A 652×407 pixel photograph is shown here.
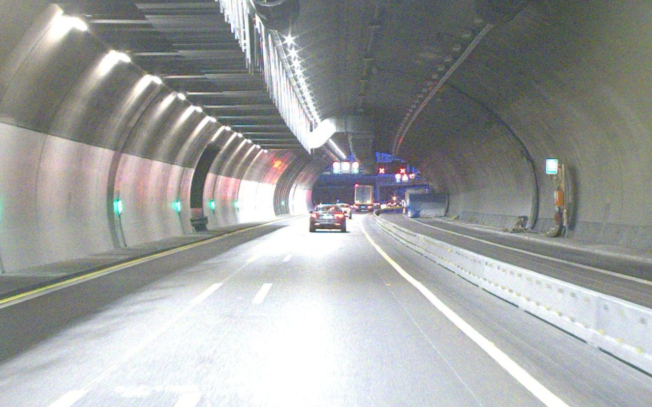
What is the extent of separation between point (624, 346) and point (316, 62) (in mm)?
55244

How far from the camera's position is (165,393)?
13300 millimetres

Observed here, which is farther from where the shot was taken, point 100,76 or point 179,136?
point 179,136

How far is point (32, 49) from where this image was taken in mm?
30934

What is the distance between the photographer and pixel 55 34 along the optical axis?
3197 cm

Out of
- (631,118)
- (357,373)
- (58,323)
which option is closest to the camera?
(357,373)

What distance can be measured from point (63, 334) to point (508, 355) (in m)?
5.40

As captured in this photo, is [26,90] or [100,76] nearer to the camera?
[26,90]

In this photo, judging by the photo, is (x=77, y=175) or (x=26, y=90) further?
(x=77, y=175)

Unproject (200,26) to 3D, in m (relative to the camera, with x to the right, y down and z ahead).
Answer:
(-2.61, -3.66, 35.06)

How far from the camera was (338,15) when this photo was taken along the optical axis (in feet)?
192

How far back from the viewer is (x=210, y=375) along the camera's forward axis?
587 inches

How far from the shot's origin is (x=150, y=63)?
4425cm

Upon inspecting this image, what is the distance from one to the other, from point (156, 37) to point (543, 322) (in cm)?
1744

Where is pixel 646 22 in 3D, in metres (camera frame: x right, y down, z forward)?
(8.14, -4.55, 42.78)

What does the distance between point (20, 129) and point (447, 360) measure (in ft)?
62.7

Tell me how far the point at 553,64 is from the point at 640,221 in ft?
21.3

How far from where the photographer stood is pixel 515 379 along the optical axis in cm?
1466

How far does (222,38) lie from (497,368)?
23.4m

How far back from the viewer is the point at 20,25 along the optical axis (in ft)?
94.8

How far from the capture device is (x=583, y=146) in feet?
225

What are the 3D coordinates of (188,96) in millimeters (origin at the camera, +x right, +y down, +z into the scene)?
(-4543, -3503, 55633)

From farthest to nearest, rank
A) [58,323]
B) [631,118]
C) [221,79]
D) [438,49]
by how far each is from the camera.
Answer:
[438,49]
[631,118]
[221,79]
[58,323]
